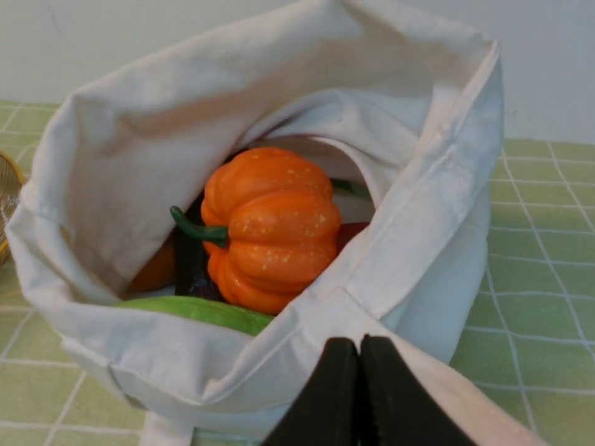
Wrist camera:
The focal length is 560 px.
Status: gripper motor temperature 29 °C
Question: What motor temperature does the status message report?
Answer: The gripper motor temperature is 29 °C.

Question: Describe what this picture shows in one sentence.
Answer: An open white cloth bag holding an orange pumpkin and other items sits on a green tiled surface, with a dark gripper in the foreground.

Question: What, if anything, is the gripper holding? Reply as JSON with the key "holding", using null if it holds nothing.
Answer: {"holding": null}

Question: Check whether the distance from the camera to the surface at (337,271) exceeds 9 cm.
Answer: Yes

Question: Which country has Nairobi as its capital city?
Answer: Kenya

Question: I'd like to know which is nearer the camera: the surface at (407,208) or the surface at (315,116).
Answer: The surface at (407,208)

